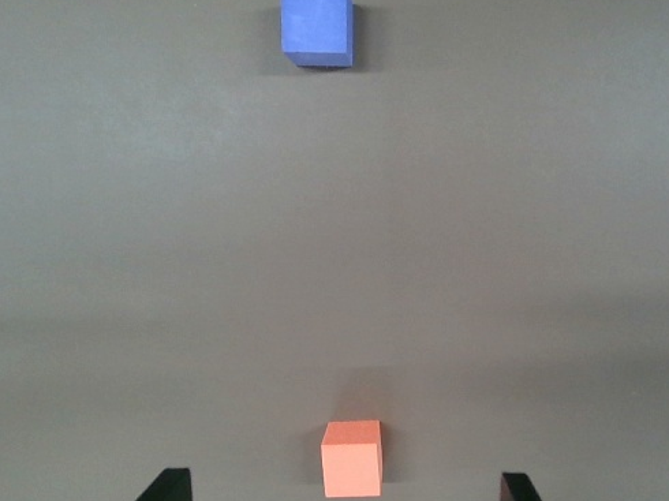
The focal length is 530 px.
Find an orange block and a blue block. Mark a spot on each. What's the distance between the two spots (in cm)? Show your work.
Orange block: at (350, 444), depth ~ 56.8 cm
Blue block: at (317, 7), depth ~ 47.5 cm
Offset in the image plane ~ 42.3 cm
Depth offset = 56.8 - 47.5 = 9.3 cm
Distance = sqrt(offset in the image plane**2 + depth offset**2) = sqrt(42.3**2 + 9.3**2) = 43.3 cm
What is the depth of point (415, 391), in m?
0.610
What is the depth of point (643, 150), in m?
0.549
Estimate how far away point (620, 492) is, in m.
0.629
